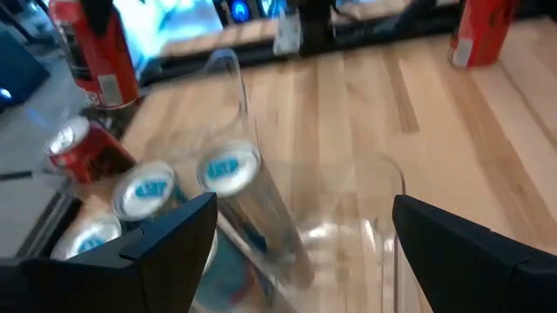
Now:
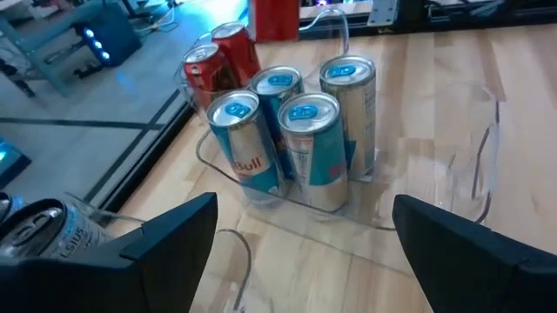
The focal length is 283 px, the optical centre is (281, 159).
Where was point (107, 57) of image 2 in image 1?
[9, 96]
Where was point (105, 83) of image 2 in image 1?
[11, 125]
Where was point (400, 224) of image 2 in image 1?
on the gripper
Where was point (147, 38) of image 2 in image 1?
[55, 65]
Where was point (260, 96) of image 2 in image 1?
[124, 223]
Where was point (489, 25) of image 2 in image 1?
[394, 39]
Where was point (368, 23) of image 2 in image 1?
[274, 51]
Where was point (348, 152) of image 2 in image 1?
[260, 243]
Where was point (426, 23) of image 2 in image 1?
[333, 45]
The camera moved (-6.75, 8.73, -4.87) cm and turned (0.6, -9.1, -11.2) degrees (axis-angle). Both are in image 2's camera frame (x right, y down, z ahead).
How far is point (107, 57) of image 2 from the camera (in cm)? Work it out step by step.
In image 1: (9, 96)
Lens distortion: small
Corrected for the turn = (9, 96) rotated by (-0.6, 9.1, 11.2) degrees = (99, 65)
Shift in x = 99 - 107 = -8 px, too small to triangulate
Depth ≈ 307.2 cm
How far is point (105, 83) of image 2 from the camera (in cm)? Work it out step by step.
In image 1: (11, 125)
Lens distortion: small
Corrected for the turn = (11, 125) rotated by (-0.6, 9.1, 11.2) degrees = (96, 90)
Shift in x = 96 - 105 = -9 px, too small to triangulate
Depth ≈ 289.4 cm
